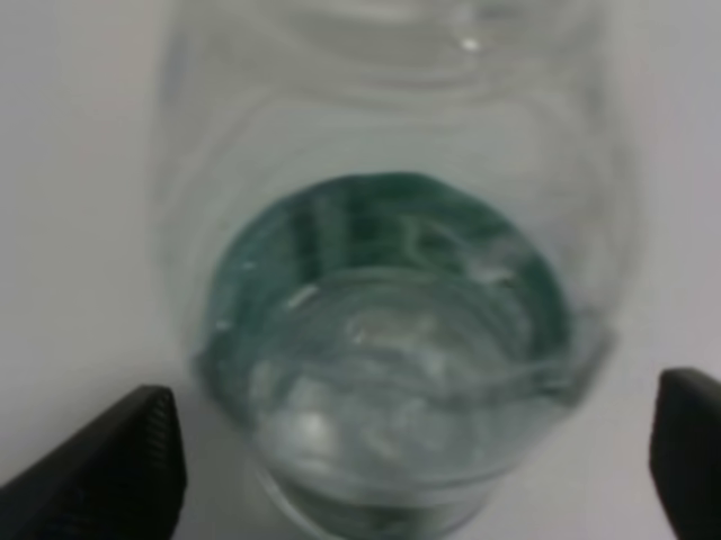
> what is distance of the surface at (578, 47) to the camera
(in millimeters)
I'd say 251 millimetres.
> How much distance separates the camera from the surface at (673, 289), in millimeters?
Looks like 197 millimetres.
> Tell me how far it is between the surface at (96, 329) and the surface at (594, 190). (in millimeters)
Around 152 millimetres.
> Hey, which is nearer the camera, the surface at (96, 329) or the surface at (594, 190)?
The surface at (96, 329).
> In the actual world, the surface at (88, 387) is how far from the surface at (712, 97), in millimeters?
About 221 millimetres apart.
